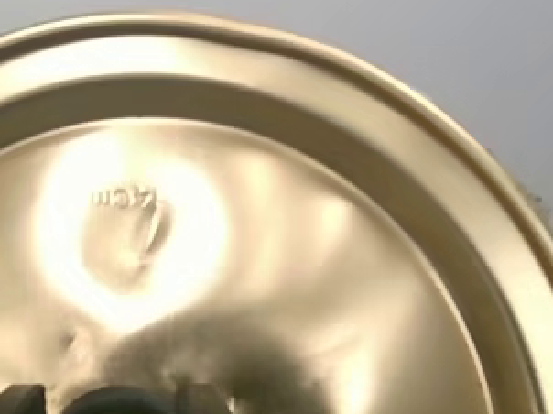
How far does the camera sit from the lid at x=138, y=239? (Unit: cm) approx. 14.2 cm
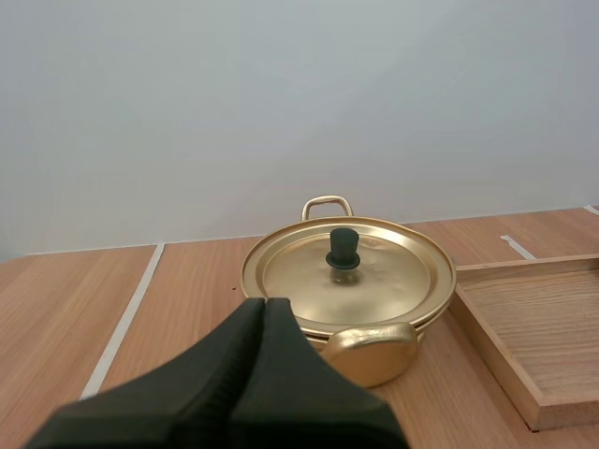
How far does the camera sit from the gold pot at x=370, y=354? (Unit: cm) approx. 21.0 cm
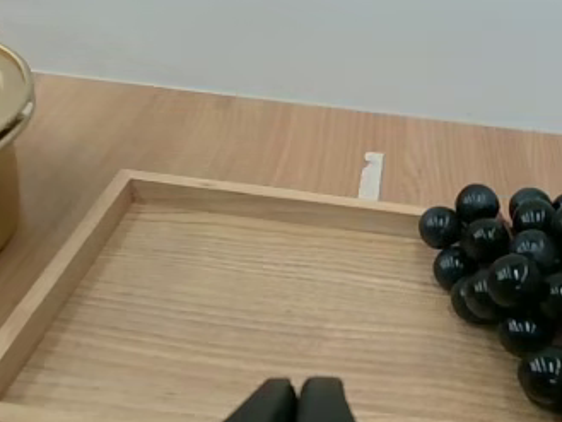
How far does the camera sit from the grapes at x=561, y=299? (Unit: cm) approx. 24.4 cm
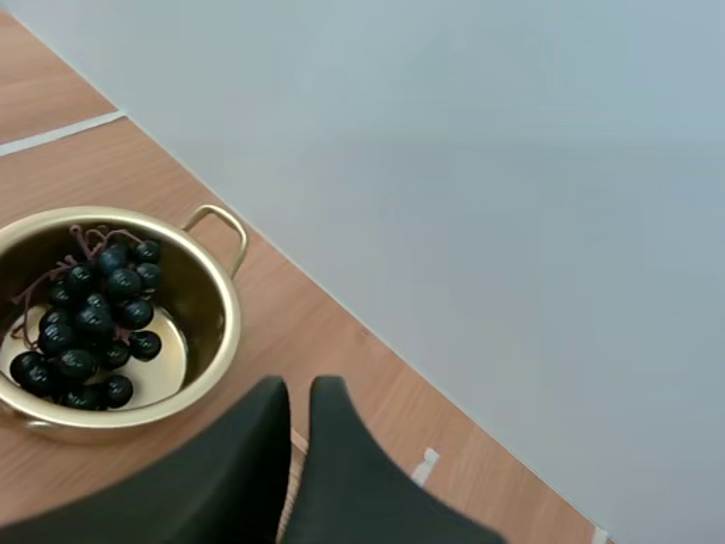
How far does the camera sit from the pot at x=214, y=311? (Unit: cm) approx. 37.9 cm
